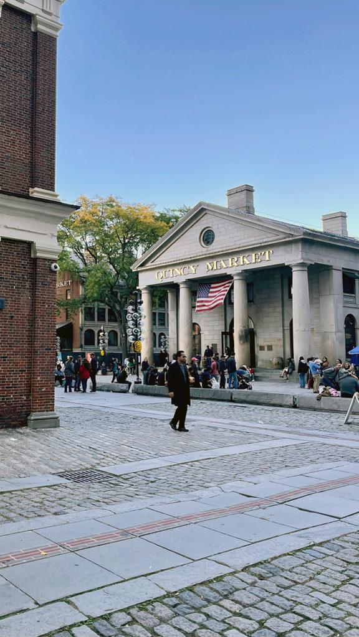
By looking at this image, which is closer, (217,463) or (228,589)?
(228,589)

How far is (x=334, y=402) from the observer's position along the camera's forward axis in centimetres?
1662

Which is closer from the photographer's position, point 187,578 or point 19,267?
point 187,578

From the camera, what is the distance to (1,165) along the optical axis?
12.7 meters

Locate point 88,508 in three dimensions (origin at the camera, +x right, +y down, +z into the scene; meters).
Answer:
(-1.06, 2.22, 6.22)

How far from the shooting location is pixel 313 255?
32594 millimetres

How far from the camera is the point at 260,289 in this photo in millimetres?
39750

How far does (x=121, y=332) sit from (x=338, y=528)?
47.7 meters

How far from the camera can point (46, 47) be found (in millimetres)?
13688

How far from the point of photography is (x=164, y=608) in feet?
12.0

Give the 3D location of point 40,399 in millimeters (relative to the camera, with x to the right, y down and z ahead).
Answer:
(-3325, 1950, 12812)

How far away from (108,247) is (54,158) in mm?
36331

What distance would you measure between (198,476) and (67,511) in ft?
7.78

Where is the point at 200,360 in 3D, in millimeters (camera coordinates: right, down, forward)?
(1557, 3137, 39844)

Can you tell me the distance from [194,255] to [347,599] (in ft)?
119

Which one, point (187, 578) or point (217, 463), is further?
point (217, 463)

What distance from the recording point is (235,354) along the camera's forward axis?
1396 inches

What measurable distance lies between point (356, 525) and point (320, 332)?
101 feet

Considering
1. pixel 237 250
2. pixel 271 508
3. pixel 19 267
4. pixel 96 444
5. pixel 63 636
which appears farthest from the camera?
pixel 237 250

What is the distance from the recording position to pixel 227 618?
11.6 feet

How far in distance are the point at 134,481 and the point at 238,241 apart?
3011cm

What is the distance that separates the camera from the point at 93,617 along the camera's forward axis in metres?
3.51

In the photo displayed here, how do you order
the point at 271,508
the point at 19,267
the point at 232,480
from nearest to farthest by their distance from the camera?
the point at 271,508, the point at 232,480, the point at 19,267
